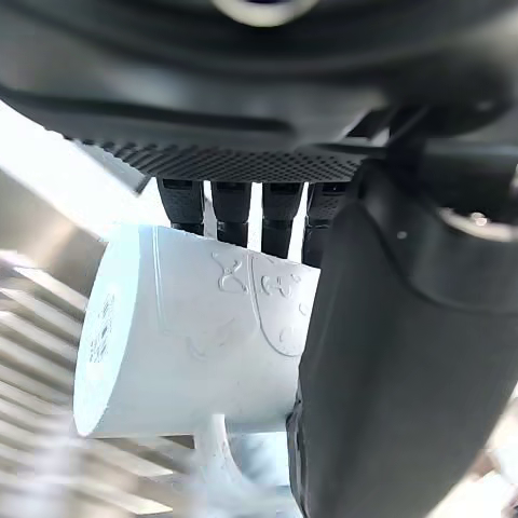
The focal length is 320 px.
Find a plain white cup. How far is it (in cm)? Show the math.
Location: (196, 323)
Endpoints: (175, 434), (212, 239)
Size in the image = √((212 - 175)² + (434 - 239)²) = 198 px
Real size ≈ 5.7 cm
Depth = focal length · real size / size in the image = 320 · 5.7 / 198 = 9.2 cm
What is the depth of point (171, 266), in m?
0.09
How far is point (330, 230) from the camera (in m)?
0.06
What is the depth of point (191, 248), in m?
0.09
